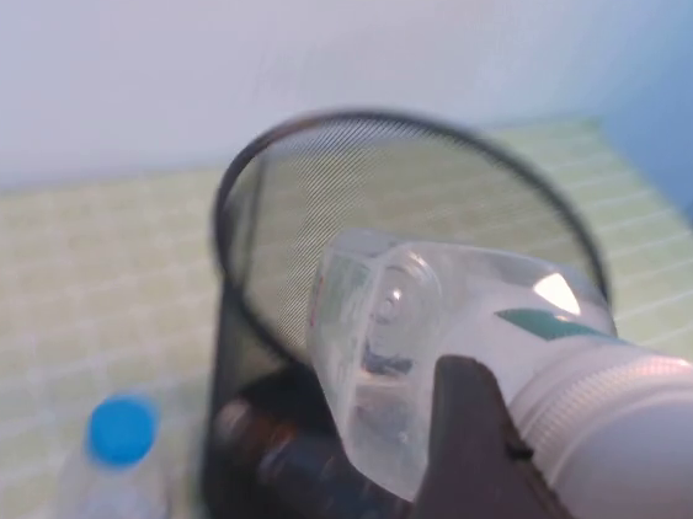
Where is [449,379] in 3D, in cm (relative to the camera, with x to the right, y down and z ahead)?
(1.4, 1.7, 10.3)

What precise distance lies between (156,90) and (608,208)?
0.520m

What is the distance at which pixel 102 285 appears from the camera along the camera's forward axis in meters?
0.671

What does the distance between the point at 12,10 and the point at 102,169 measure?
0.625 feet

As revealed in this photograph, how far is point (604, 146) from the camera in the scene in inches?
37.77

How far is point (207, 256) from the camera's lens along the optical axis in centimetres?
71.9

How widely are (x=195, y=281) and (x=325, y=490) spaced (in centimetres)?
29.5

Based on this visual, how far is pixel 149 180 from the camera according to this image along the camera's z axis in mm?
774

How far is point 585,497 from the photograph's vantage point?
0.357ft

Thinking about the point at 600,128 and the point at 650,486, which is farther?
the point at 600,128

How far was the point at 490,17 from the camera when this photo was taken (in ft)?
2.673

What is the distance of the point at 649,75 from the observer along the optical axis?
3.278 ft

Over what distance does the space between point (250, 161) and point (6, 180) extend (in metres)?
0.396

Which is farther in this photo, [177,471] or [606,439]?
[177,471]

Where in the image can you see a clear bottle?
(435, 346)

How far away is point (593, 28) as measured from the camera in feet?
2.922

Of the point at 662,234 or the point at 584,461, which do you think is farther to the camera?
the point at 662,234

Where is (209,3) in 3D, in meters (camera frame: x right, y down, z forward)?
(-0.124, -0.233, 0.674)
